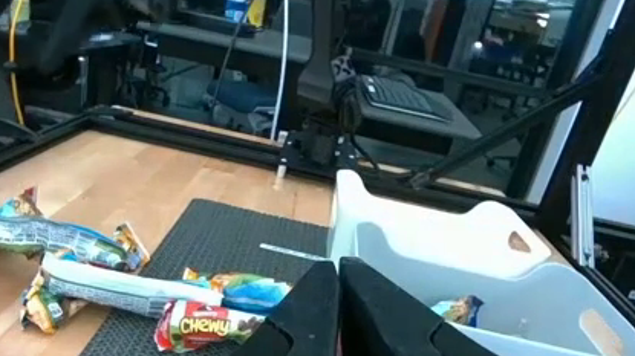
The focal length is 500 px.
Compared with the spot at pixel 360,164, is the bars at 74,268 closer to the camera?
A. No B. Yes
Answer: B
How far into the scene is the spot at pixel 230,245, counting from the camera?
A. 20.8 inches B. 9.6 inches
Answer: A
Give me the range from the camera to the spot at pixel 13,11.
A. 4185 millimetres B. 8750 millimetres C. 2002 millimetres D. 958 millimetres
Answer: C
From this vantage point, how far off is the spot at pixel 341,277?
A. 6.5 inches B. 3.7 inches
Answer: B
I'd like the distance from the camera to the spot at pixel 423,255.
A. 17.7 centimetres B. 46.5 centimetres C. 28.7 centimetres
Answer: B
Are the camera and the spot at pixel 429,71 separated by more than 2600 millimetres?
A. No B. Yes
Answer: B
